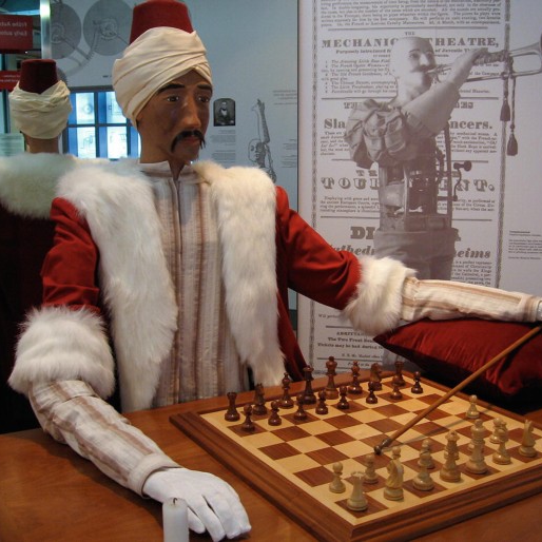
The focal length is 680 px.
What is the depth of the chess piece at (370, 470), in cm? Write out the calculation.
Edge pixels: (368, 454), (371, 484)
Physical size ~ 5.2 cm
Size in pixels = sqrt((371 - 368)**2 + (484 - 454)**2) = 30 px
Depth = focal length * physical size / size in pixels = 680 * 5.2 / 30 = 117.9 cm
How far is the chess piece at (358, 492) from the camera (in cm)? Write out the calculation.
Edge pixels: (357, 472), (357, 512)
Physical size ~ 6.4 cm
Size in pixels = 512 - 472 = 40 px
Depth = focal length * physical size / size in pixels = 680 * 6.4 / 40 = 108.8 cm
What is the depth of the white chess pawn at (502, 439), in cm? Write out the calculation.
Edge pixels: (500, 420), (500, 464)
Physical size ~ 8.7 cm
Size in pixels = 464 - 420 = 44 px
Depth = focal length * physical size / size in pixels = 680 * 8.7 / 44 = 134.5 cm
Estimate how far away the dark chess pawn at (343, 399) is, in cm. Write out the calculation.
Edge pixels: (343, 386), (343, 410)
Physical size ~ 5.6 cm
Size in pixels = 410 - 386 = 24 px
Depth = focal length * physical size / size in pixels = 680 * 5.6 / 24 = 158.7 cm
